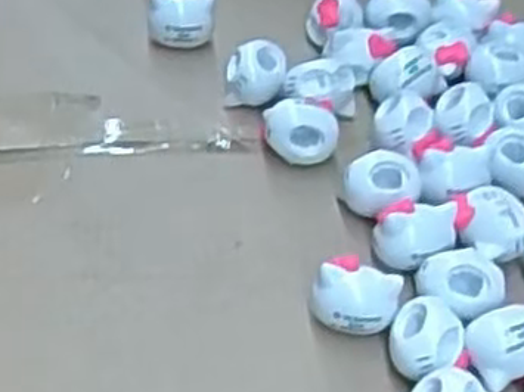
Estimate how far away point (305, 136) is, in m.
0.34
